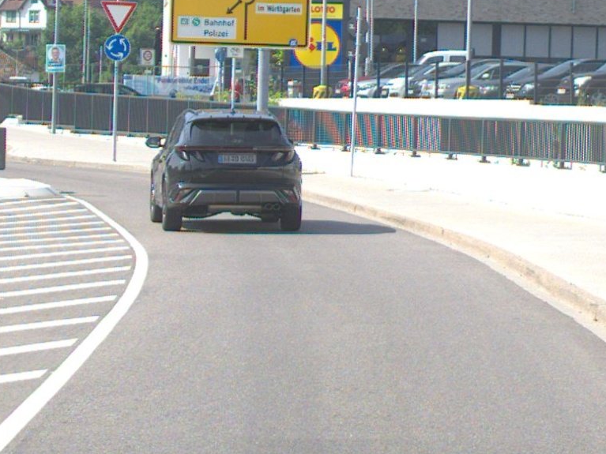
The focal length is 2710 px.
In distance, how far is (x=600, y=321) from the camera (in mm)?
20060

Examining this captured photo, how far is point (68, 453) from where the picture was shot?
1213 centimetres

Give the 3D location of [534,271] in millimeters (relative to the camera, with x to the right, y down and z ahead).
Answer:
(2328, 443, 27215)

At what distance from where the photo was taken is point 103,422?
13296 mm

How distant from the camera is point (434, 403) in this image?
1448 cm

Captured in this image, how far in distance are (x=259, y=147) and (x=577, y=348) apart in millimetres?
17904

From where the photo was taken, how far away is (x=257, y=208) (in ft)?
117

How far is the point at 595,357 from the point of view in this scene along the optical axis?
17386mm

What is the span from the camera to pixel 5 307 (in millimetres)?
21263

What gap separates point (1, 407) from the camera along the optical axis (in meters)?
14.0

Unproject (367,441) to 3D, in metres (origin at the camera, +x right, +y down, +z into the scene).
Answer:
(0.31, 1.00, 12.75)

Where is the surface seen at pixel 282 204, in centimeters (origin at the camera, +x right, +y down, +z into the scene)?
(-27, -30, 3581)

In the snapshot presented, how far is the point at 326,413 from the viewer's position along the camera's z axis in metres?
14.0
